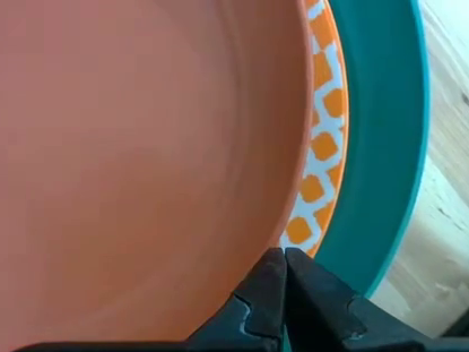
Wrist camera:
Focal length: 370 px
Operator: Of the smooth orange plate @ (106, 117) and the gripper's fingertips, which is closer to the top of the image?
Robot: The smooth orange plate @ (106, 117) is nearer the top of the image than the gripper's fingertips.
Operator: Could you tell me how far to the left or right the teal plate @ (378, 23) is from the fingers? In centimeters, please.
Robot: 3.4 centimeters to the right, more or less.
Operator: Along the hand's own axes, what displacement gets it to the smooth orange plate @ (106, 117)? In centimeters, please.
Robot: It's 6.9 centimeters to the left, 3.6 centimeters up and 4.5 centimeters forward.
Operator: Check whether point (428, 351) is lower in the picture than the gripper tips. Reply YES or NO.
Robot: YES.
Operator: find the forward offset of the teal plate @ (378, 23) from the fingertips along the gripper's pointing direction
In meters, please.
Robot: 0.058 meters forward.
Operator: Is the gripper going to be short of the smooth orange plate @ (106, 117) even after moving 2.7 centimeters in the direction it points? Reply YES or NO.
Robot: YES
